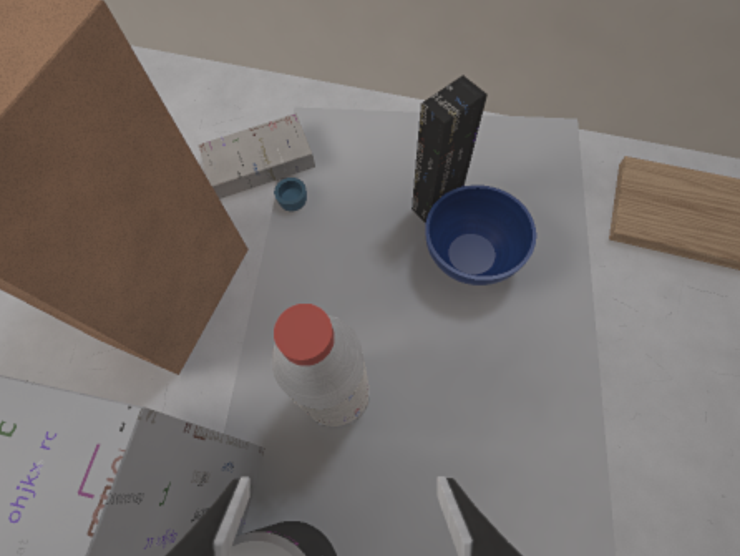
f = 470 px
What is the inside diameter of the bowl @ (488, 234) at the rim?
0.085 meters
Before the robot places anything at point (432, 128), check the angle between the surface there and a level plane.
90°
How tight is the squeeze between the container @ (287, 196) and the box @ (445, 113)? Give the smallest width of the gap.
0.105 meters
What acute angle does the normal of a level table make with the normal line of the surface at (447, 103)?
0°
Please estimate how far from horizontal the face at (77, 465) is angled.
0°
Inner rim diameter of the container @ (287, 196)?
0.024 meters
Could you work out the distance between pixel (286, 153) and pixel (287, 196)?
0.043 meters
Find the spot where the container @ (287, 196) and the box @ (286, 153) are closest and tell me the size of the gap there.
0.013 meters
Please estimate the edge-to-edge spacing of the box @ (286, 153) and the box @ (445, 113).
0.113 meters
